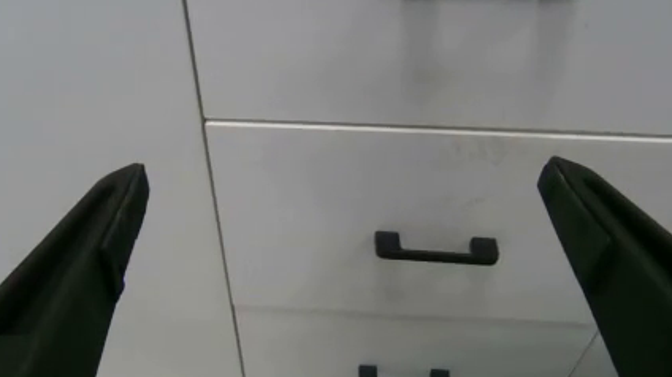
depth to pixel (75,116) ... 37.0 centimeters
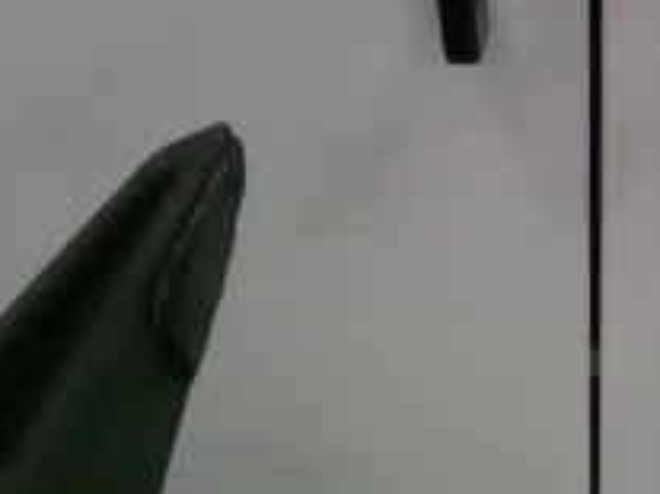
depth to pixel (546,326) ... 41.0 centimeters
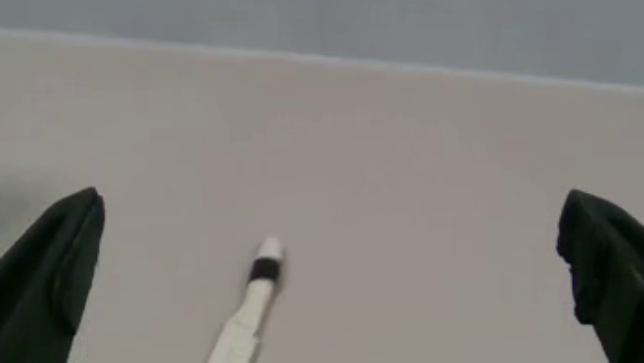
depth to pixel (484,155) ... 59.0 centimeters
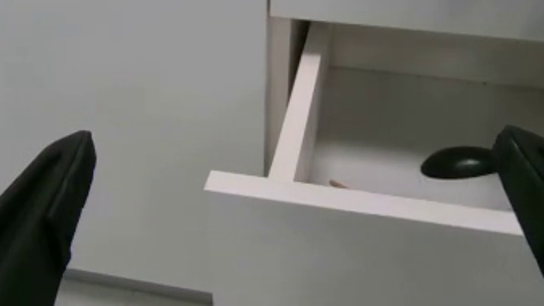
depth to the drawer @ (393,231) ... 27.4 centimeters
